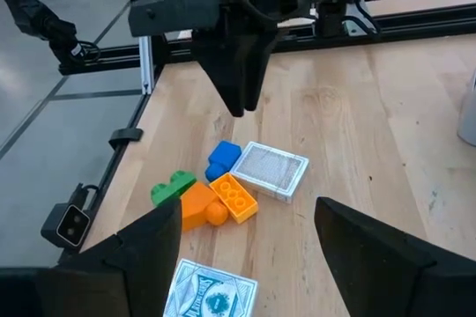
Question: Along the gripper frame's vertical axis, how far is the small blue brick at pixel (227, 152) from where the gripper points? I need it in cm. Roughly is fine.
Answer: down: 7

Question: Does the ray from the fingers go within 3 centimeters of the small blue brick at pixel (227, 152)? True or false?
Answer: False.

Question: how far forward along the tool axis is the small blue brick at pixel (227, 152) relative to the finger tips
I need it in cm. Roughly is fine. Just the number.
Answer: 28

